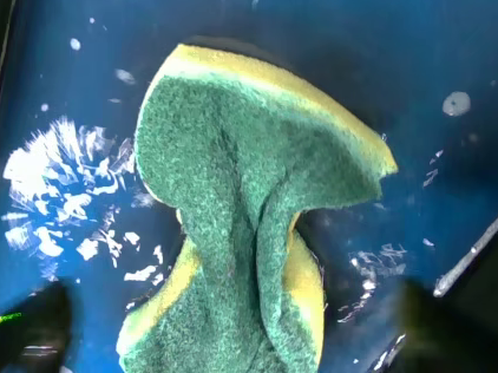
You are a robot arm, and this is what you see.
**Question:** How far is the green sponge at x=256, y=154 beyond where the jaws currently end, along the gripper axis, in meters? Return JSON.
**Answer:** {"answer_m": 0.013}

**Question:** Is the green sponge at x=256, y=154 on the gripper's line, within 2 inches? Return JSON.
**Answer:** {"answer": true}

